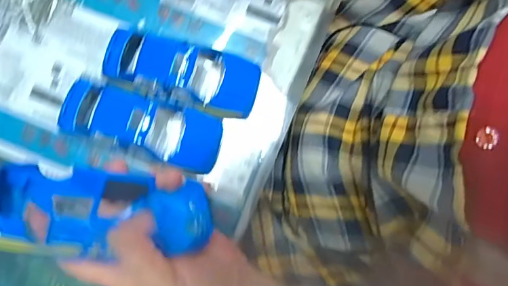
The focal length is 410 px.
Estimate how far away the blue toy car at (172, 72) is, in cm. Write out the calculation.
Edges: (107, 45), (256, 95)
Actual span: about 12.8 cm
Span in pixels = sqrt((256 - 107)^2 + (95 - 45)^2) = 157 px
Distance = focal length * actual span / span in pixels = 410 * 12.8 / 157 = 33.4 cm
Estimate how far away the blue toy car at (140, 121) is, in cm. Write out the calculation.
Edges: (64, 100), (220, 150)
Actual span: about 12.9 cm
Span in pixels = sqrt((220 - 64)^2 + (150 - 100)^2) = 164 px
Distance = focal length * actual span / span in pixels = 410 * 12.9 / 164 = 32.2 cm
